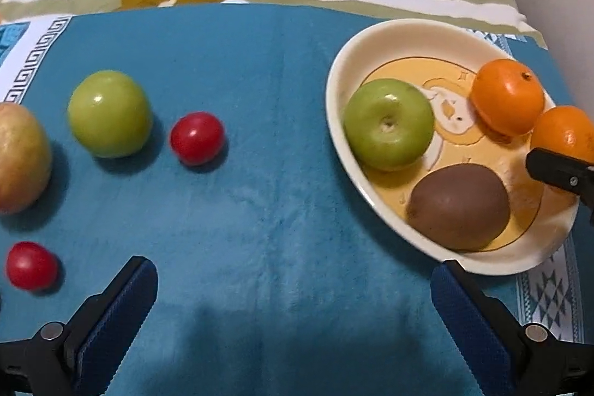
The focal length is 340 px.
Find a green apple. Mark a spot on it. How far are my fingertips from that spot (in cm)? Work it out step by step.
Where the fingertips would meet: pixel (295, 254), depth ~ 13.1 cm
Green apple: pixel (387, 116), depth ~ 16.8 cm
Forward = object depth - fingertip depth = 16.8 - 13.1 = 3.7 cm
Right of the fingertips ~ 4.7 cm
Down from the fingertips ~ -6.1 cm
Total distance = sqrt(forward**2 + right**2 + down**2) = sqrt(3.7**2 + 4.7**2 + (-6.1)**2) = 8.5 cm
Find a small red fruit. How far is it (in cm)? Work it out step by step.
Pixel: (199, 133)
Opposite edges: (175, 153), (221, 122)
Size in the image = sqrt((221 - 175)**2 + (153 - 122)**2) = 55 px
Actual size ~ 3.2 cm
Distance = focal length * actual size / size in the image = 340 * 3.2 / 55 = 19.8 cm
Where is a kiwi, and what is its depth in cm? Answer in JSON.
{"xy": [460, 207], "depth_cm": 15.7}
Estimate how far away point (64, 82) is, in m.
0.226
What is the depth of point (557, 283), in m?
0.177
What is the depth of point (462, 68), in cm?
25.2
